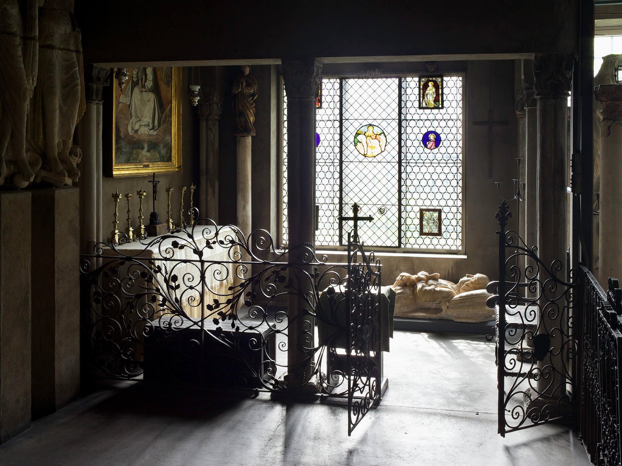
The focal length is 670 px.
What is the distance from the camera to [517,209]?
9.99 metres

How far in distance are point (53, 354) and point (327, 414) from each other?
230 centimetres

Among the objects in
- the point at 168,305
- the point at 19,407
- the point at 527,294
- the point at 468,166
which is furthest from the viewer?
the point at 468,166

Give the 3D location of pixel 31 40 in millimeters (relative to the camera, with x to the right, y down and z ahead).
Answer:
(-2136, -1471, 5123)

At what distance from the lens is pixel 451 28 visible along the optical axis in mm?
5687

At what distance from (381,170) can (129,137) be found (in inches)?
168

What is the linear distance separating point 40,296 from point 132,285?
2.60ft

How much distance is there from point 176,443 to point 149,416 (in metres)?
0.60

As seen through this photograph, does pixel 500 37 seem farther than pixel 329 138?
No

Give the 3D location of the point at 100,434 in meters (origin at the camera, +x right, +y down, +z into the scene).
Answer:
(-1.59, 1.53, 5.08)

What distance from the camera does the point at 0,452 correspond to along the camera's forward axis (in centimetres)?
472

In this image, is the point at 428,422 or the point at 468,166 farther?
the point at 468,166

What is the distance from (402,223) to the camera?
1079 cm

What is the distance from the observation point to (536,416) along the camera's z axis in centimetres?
529

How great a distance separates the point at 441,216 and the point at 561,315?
5400 mm

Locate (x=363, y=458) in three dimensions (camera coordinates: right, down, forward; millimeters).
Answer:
(369, 1583, 4704)

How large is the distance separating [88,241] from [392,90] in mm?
6034

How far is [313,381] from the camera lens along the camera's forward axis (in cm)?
602

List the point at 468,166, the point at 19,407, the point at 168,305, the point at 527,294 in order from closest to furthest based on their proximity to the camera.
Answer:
the point at 19,407 < the point at 168,305 < the point at 527,294 < the point at 468,166

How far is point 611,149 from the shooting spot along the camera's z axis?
778 centimetres

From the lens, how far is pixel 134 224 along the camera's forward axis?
8.63 meters

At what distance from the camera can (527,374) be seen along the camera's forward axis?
5.15 metres

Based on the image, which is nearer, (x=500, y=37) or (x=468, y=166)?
(x=500, y=37)
